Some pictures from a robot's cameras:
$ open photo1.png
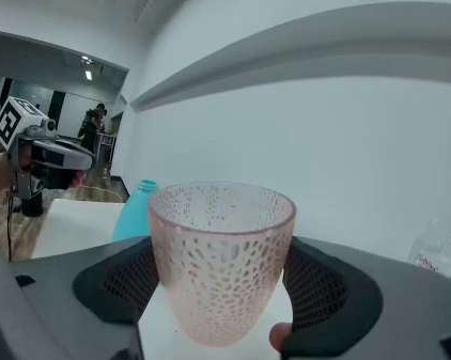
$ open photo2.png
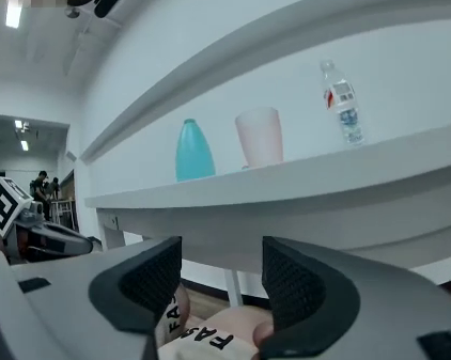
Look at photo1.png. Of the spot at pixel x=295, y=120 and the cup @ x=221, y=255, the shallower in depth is the cup @ x=221, y=255.
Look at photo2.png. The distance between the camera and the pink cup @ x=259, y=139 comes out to twenty-four centimetres.
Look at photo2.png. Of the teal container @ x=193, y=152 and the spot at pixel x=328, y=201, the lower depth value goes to the spot at pixel x=328, y=201.
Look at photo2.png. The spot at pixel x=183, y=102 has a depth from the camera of one hundred three centimetres.
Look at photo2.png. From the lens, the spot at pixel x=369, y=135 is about fifty centimetres away.
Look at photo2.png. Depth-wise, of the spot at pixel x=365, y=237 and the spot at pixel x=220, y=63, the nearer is the spot at pixel x=365, y=237.
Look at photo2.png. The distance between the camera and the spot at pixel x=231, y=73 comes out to eighty-one centimetres.
